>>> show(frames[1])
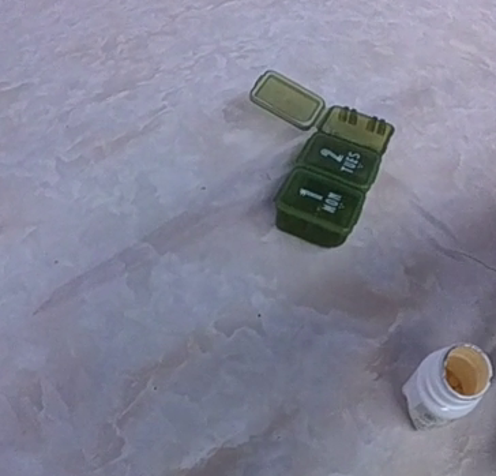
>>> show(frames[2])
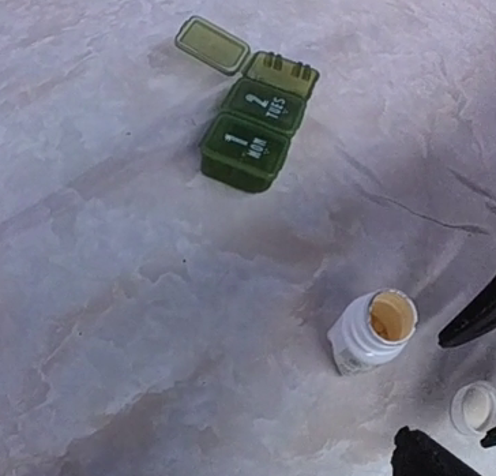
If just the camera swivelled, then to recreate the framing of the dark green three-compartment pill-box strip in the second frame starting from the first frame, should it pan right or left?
right

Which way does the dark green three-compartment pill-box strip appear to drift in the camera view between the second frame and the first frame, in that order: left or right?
right

